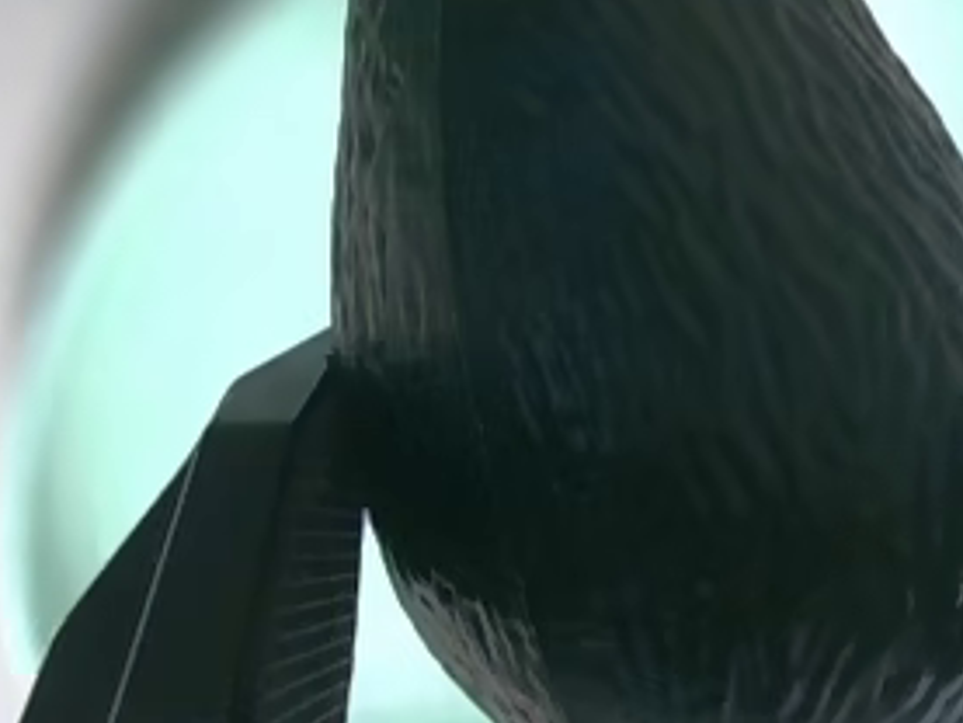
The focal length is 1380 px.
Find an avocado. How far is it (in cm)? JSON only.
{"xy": [683, 318], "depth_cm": 8.7}
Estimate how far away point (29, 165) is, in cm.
16.3
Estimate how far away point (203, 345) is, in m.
0.187
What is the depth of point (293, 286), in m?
0.191
